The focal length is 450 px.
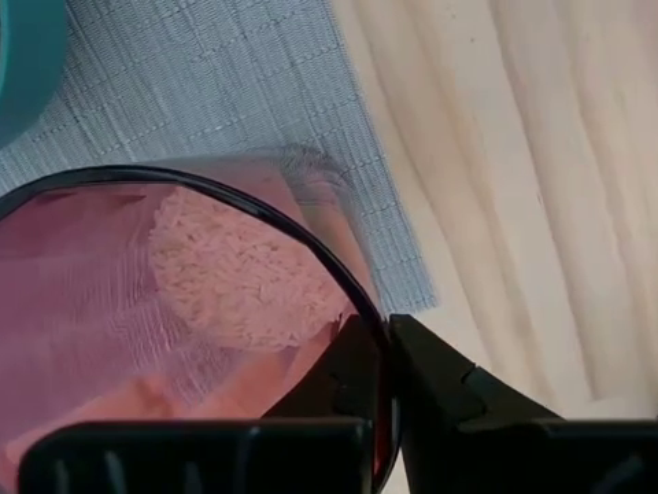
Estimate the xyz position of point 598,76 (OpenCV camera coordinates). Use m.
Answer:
(0.124, -0.079, 0.199)

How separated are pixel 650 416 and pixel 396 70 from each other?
0.244m

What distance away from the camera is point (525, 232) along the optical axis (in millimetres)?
225

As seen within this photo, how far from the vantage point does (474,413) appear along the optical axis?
0.060m

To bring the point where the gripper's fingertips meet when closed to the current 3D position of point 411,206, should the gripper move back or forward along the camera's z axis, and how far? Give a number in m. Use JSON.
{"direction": "forward", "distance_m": 0.119}

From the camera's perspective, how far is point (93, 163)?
237 mm

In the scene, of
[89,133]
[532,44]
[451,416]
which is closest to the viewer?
[451,416]

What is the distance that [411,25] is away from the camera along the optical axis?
202mm

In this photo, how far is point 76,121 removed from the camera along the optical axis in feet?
0.761

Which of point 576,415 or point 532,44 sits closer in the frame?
point 532,44

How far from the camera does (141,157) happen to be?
0.767ft

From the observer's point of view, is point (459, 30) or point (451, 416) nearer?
point (451, 416)

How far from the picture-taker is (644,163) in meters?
0.209

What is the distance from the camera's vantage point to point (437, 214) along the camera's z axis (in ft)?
0.747

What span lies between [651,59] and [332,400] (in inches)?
8.75

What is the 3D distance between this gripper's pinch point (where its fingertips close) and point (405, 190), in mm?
129

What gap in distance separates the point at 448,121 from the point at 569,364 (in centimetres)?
15.3

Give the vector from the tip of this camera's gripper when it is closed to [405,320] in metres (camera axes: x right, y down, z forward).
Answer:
(0.003, -0.003, -0.009)

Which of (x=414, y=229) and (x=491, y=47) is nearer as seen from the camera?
(x=491, y=47)

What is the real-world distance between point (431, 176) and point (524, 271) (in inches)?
2.83

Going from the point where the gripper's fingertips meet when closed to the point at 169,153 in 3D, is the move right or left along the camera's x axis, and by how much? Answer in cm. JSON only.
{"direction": "left", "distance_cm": 9.6}

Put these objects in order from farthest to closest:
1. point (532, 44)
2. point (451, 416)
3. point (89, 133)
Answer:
point (89, 133)
point (532, 44)
point (451, 416)

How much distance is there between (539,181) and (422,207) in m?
0.059

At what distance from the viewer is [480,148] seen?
0.215 meters

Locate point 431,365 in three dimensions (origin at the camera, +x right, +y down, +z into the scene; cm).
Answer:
(1.8, 2.1, 7.6)

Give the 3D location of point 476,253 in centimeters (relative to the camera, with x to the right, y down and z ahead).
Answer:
(7.8, 0.3, 23.2)

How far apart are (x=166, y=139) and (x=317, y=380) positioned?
19.4cm
